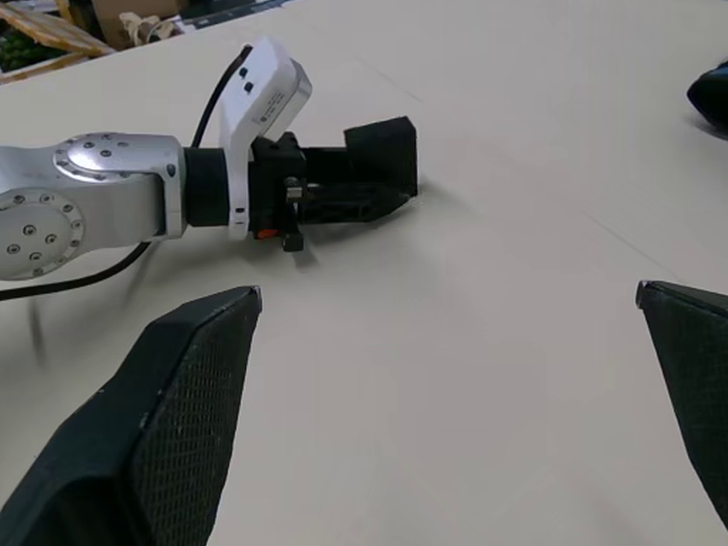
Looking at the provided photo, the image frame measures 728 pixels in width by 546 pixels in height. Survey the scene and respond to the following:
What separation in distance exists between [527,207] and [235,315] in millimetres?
309

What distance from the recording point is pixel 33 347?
0.324m

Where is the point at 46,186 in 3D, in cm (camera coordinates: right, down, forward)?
(-15.2, -4.2, 27.4)

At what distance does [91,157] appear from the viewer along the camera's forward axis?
0.295m

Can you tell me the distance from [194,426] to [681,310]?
0.073m

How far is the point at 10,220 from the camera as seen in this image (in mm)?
270

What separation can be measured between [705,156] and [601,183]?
8.5cm

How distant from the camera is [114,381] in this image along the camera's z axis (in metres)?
0.068

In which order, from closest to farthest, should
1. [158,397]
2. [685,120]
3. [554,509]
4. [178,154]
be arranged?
[158,397], [554,509], [178,154], [685,120]

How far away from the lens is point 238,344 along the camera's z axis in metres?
0.092

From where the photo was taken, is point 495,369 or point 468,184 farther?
point 468,184

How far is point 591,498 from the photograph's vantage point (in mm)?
224

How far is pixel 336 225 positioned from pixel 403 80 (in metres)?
0.207

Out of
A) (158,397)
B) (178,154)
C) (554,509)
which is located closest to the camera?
(158,397)

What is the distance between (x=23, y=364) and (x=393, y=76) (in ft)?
1.225

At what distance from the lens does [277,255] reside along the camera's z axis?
0.356m

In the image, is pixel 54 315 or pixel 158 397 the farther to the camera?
pixel 54 315

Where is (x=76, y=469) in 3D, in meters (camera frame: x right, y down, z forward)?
(-0.028, 0.019, 0.057)

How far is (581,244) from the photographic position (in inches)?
13.25

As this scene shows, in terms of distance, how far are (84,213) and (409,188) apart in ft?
0.623

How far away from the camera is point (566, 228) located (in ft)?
1.143

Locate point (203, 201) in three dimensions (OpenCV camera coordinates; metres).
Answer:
(-0.091, -0.041, 0.323)

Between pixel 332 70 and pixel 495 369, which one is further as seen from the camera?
pixel 332 70
